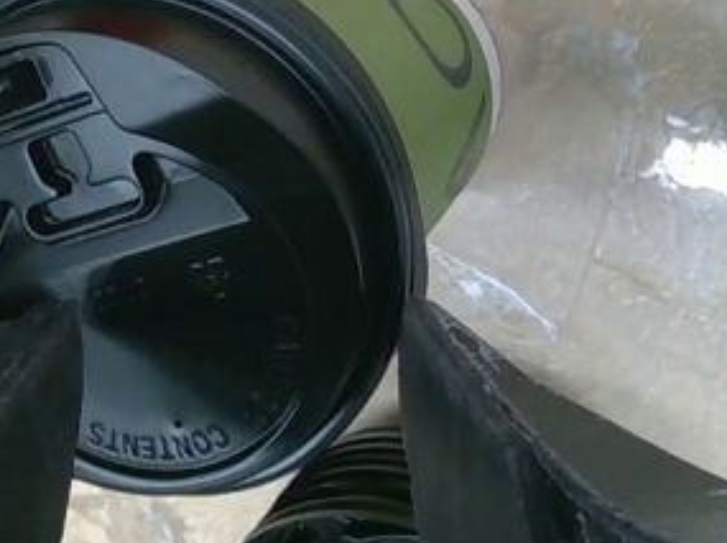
front-most of point <707, 217>, point <218, 307>: point <218, 307>
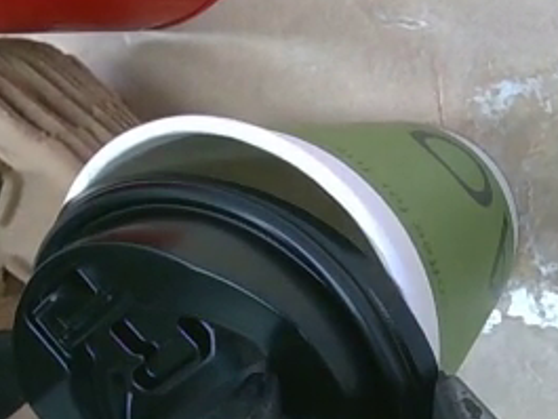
front-most of point <525, 388>, point <308, 209>: point <308, 209>
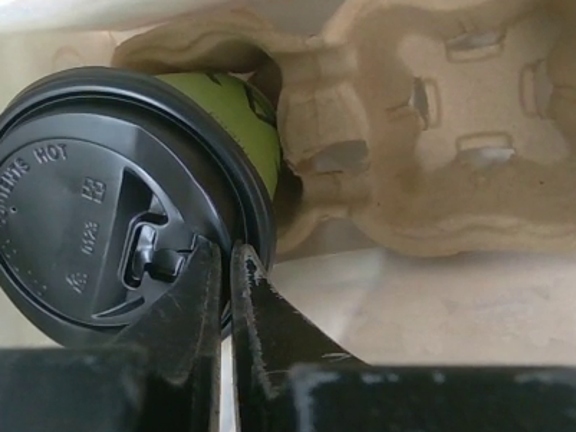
front-most of point <239, 329>, point <379, 165>: point <239, 329>
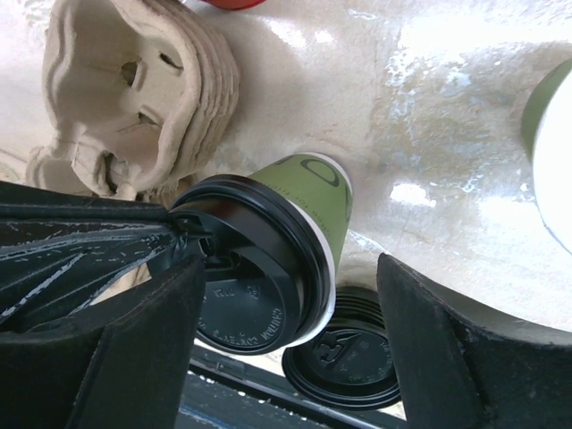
front-most of point <210, 413>, point <460, 52>: point <460, 52>
